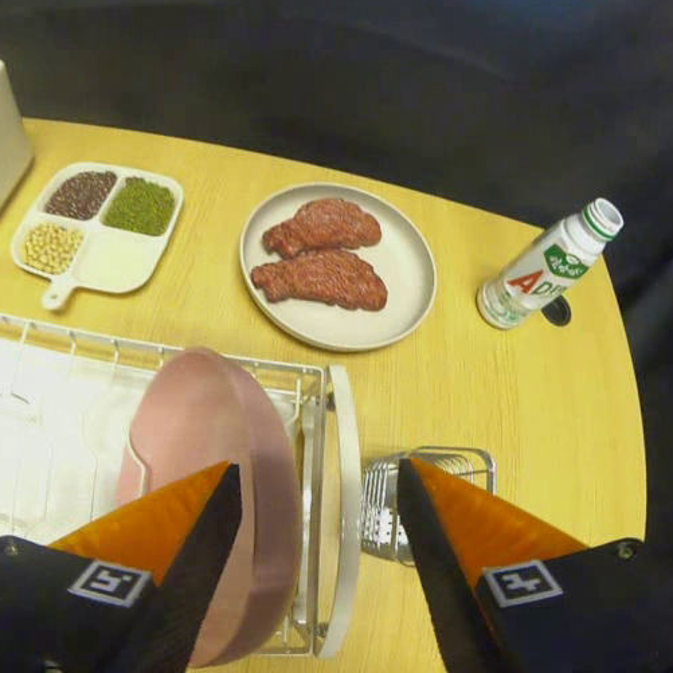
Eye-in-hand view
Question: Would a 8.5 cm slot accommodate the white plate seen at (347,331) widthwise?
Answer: No

